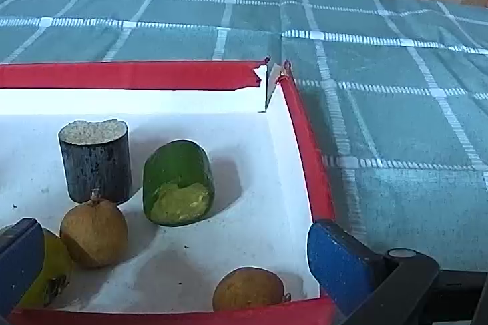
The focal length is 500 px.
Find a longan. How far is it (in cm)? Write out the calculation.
Pixel: (249, 290)
Edge pixels: (213, 291), (284, 283)
Size in the image = √((284 − 213)² + (291 − 283)²) = 71 px
Real size ≈ 2.6 cm
Depth = focal length × real size ÷ size in the image = 500 × 2.6 ÷ 71 = 18.3 cm
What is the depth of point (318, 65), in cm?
39.9
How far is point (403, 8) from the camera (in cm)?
54.0
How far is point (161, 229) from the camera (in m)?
0.231
